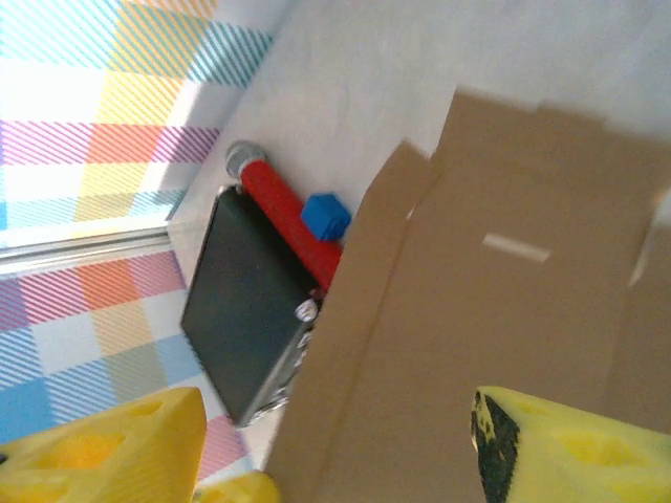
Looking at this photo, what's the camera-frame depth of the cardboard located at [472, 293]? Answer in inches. about 9.9 in
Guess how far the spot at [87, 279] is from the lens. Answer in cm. about 75.2 cm
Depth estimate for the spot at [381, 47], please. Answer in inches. about 14.5 in
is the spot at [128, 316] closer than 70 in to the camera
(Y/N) Y
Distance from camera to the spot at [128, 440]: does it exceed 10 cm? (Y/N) N
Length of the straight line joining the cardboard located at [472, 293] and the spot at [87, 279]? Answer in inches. about 28.8 in
